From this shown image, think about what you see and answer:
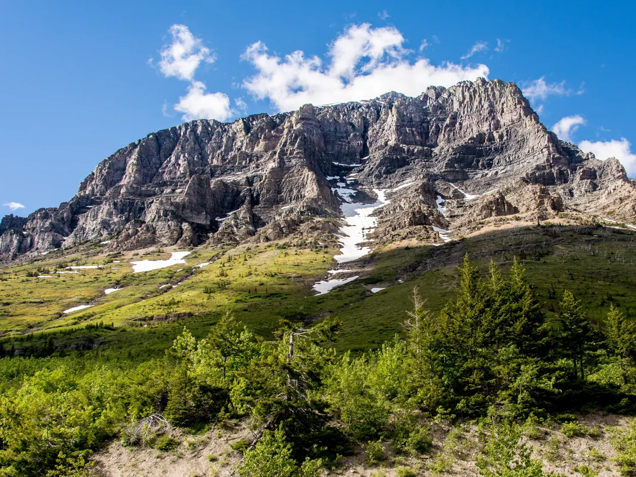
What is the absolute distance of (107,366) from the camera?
64179mm

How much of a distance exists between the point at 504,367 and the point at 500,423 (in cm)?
405

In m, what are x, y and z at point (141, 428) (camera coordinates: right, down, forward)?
(-14.64, 15.86, 31.02)

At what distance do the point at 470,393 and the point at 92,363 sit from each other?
6913cm

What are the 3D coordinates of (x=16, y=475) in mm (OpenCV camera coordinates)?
(-22332, 17681, 27926)

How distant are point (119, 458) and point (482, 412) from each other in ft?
94.6

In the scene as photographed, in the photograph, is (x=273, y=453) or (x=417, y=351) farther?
(x=417, y=351)

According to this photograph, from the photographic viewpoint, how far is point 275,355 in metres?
26.1

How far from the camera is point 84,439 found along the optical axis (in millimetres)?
31448

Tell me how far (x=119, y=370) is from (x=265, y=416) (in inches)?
1658

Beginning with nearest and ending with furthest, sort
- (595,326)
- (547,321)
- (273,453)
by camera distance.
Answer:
(273,453)
(547,321)
(595,326)

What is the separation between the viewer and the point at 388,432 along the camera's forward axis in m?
28.5

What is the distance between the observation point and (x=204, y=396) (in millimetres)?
31904

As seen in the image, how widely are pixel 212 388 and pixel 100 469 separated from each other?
374 inches

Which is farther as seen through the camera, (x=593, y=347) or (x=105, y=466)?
(x=593, y=347)

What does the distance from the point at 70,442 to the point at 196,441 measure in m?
10.2

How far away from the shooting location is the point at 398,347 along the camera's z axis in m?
41.8

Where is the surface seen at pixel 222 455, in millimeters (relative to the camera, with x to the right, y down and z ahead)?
(-7099, 16232, 27621)

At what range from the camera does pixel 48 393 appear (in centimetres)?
4837

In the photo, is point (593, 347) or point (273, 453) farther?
point (593, 347)

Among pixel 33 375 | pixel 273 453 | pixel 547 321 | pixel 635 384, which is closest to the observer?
pixel 273 453

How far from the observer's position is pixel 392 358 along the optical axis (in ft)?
127

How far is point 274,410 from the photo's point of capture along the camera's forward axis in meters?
25.0
